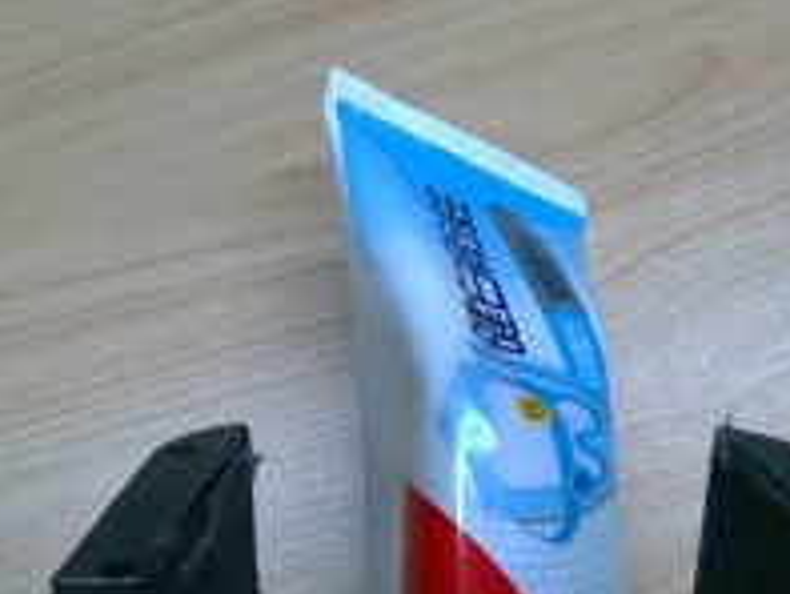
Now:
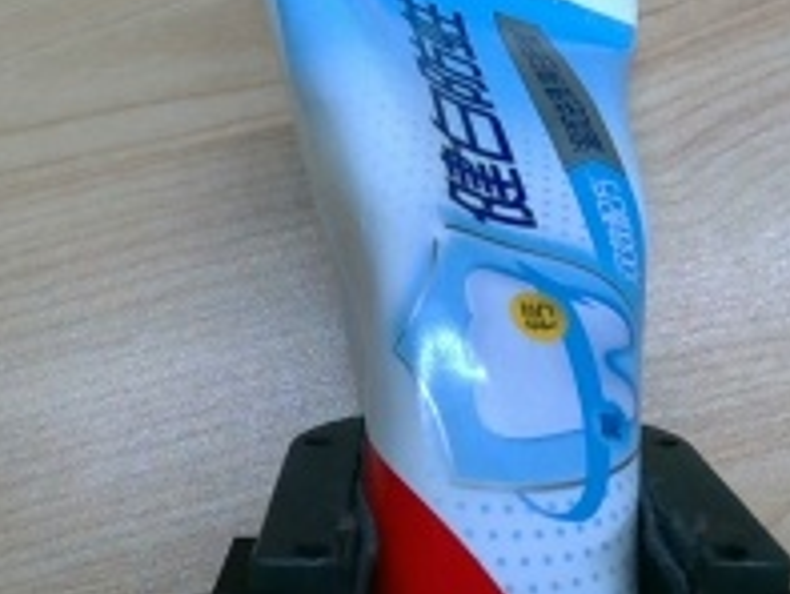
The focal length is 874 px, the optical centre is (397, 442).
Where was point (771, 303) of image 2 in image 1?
[686, 389]
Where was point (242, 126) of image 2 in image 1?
[277, 268]
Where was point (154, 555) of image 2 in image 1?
out of view
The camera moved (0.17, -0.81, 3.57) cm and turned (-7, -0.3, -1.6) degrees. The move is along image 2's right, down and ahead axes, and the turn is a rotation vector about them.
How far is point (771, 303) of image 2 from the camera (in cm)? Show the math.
Same point in image 1: (686, 389)
Lens distortion: small
With the camera's turn undone = (686, 389) rotated by (7, 0.3, 1.6) degrees = (698, 289)
Shift in x = 698 − 771 = -73 px
Pixels from centre = 698 − 397 = 301 px
Depth = (focal length × move right − pixels from centre × move ahead) ÷ shift = (874 × 0.17 − 301 × 3.57) ÷ (-73) = (148.58 − 1074.57) ÷ (-73) = -925.99 ÷ (-73) = 12.7 cm
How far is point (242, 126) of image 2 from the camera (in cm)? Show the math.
Same point in image 1: (277, 268)
Lens distortion: small
With the camera's turn undone = (277, 268) rotated by (7, 0.3, 1.6) degrees = (284, 150)
Shift in x = 284 − 242 = 42 px
Pixels from centre = 284 − 397 = -113 px
Depth = (focal length × move right − pixels from centre × move ahead) ÷ shift = (874 × 0.17 − (-113) × 3.57) ÷ 42 = (148.58 − (-403.41)) ÷ 42 = 551.99 ÷ 42 = 13.1 cm
